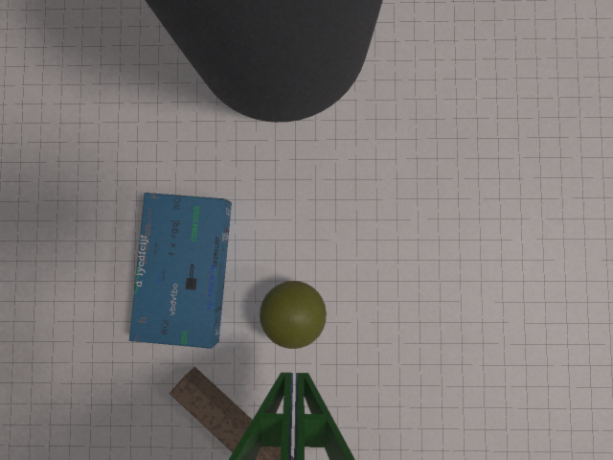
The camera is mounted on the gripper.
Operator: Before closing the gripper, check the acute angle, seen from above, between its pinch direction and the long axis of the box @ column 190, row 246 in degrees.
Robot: 87
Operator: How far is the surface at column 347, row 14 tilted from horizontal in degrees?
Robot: 89
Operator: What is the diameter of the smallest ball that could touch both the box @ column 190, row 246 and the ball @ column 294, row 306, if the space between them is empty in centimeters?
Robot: 2.1
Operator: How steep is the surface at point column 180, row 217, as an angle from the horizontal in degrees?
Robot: 0
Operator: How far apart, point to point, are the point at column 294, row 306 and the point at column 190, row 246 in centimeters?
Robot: 5.7
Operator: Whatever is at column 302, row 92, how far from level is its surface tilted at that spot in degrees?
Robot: 89
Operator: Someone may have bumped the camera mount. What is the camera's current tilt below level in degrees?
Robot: 86
